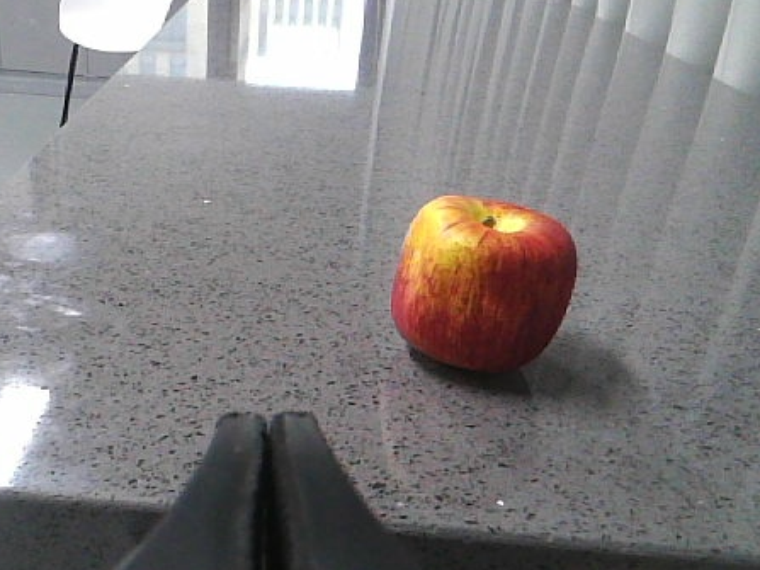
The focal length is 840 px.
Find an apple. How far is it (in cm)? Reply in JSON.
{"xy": [488, 266], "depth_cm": 31.8}
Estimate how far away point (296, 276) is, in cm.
42.8
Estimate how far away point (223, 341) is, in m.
0.363
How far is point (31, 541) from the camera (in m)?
0.274
